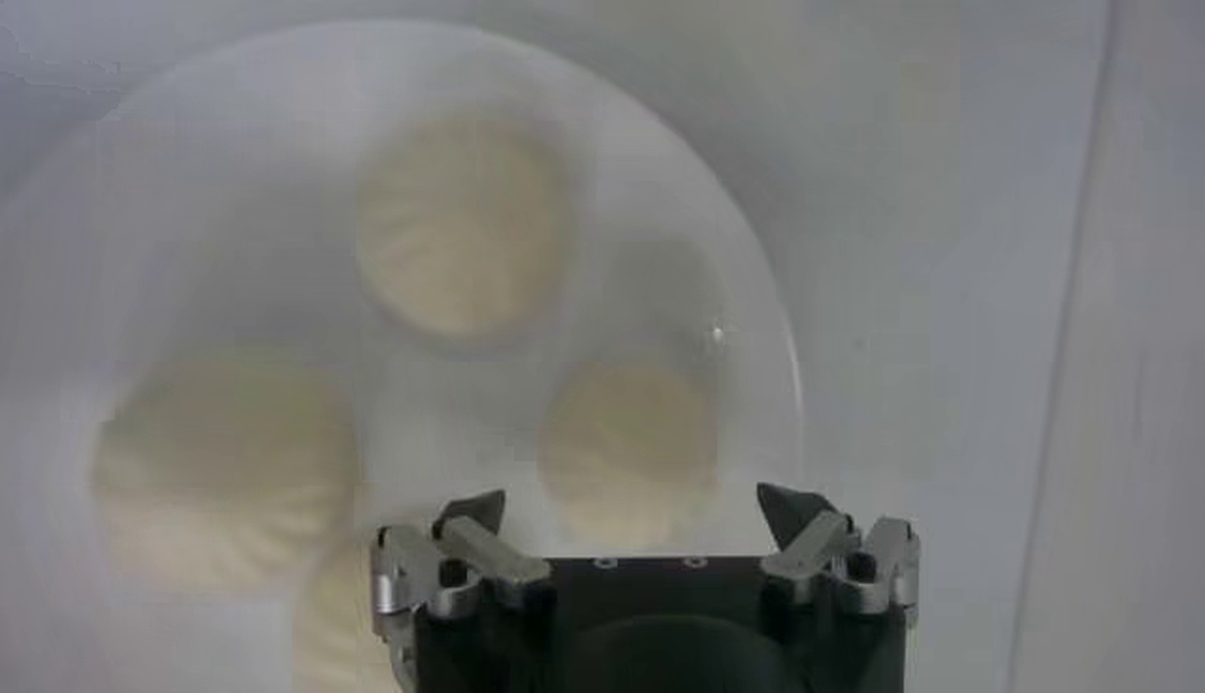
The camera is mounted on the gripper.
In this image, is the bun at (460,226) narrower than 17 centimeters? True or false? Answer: true
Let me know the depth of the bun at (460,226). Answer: 25 centimeters
